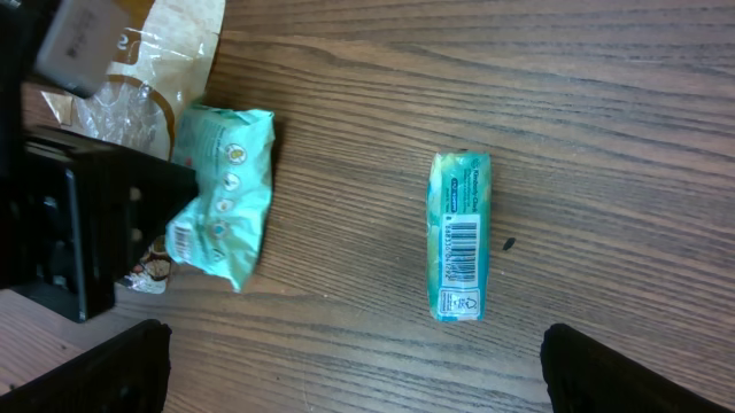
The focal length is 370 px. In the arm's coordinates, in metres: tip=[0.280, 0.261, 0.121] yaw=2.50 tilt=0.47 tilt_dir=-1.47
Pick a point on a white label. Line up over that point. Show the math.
White label: pixel (461, 225)
Going straight down, the gripper lands at: (421, 266)
Gap right in the image ≈ 0.017 m
Gap up in the image ≈ 0.020 m
Image right, in the arm's axes = (cos(yaw), sin(yaw)) = (cos(2.50), sin(2.50)) = (-0.801, 0.598)
Image up, in the arm's axes = (-sin(yaw), cos(yaw)) = (-0.598, -0.801)
Move = gap right * image right + gap up * image up = 0.017 * (-0.801, 0.598) + 0.020 * (-0.598, -0.801) = (-0.026, -0.006) m
Goal = tip + move = (0.280, 0.261) + (-0.026, -0.006) = (0.254, 0.255) m
Length of the move = sqrt((-0.026)^2 + (-0.006)^2) = 0.027 m
Lined up to begin with (within 0.02 m)? 0.027 >= 0.02, so no
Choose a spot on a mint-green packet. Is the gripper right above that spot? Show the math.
Mint-green packet: pixel (461, 178)
Going straight down, the gripper lands at: (421, 266)
Gap right in the image ≈ 0.016 m
Gap up in the image ≈ 0.041 m
Image right, in the arm's axes = (cos(yaw), sin(yaw)) = (cos(2.50), sin(2.50)) = (-0.801, 0.598)
Image up, in the arm's axes = (-sin(yaw), cos(yaw)) = (-0.598, -0.801)
Move = gap right * image right + gap up * image up = 0.016 * (-0.801, 0.598) + 0.041 * (-0.598, -0.801) = (-0.037, -0.023) m
Goal = tip + move = (0.280, 0.261) + (-0.037, -0.023) = (0.243, 0.238) m
Length of the move = sqrt((-0.037)^2 + (-0.023)^2) = 0.044 m
Lined up (within 0.02 m)? 0.044 >= 0.02, so no
